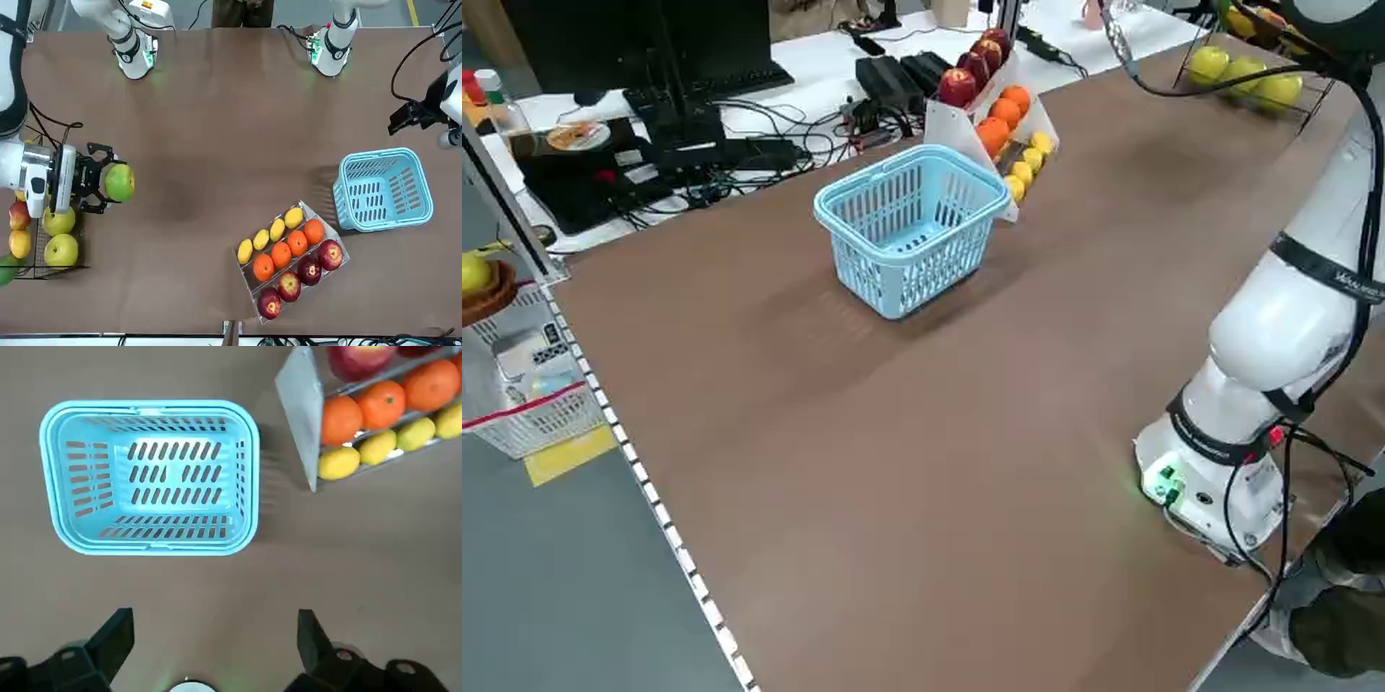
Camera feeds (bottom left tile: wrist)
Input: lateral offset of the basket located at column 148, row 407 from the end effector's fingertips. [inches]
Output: Left by 4.6 in.
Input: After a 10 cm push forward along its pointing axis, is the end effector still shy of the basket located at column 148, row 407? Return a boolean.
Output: True
